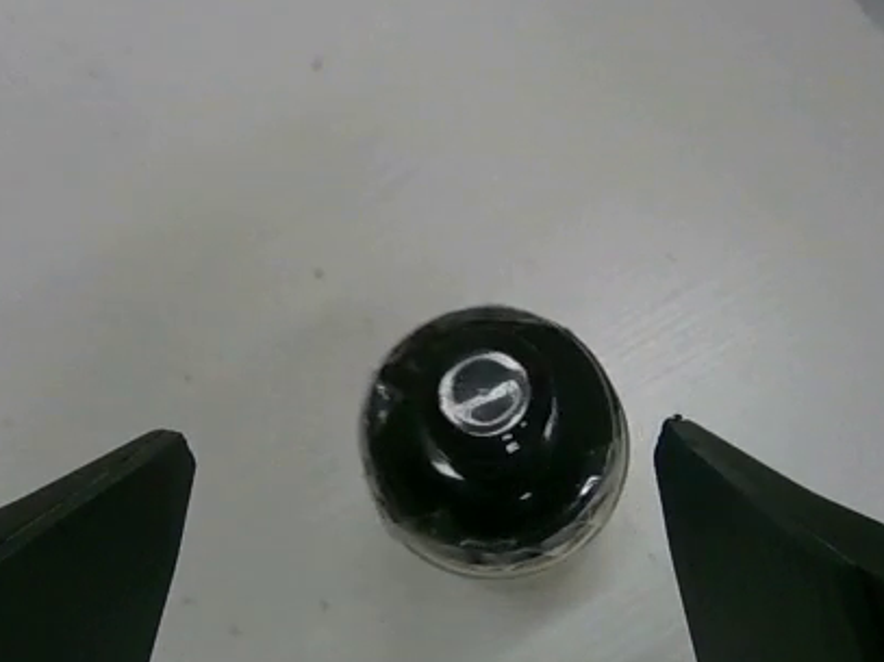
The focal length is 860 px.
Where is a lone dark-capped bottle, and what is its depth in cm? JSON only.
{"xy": [494, 441], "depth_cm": 17.6}
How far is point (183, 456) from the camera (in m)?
0.15
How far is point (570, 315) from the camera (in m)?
0.31
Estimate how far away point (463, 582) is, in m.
0.28
